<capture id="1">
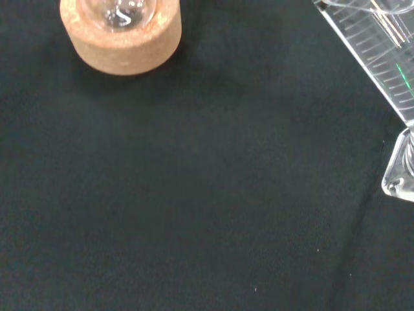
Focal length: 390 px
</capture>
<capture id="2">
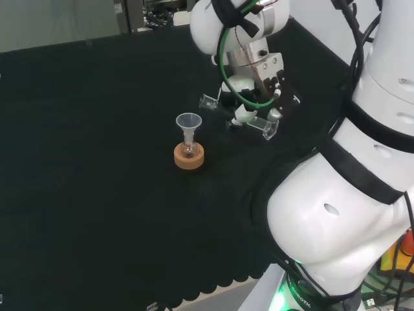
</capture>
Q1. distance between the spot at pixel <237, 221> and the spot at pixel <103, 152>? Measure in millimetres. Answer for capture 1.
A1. 97

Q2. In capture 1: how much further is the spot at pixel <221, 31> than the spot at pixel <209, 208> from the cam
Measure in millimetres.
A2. 55

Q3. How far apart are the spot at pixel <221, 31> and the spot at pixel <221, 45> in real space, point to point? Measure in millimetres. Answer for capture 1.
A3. 12

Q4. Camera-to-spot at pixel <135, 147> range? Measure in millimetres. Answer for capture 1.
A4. 257

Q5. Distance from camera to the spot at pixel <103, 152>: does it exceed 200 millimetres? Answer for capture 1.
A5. yes

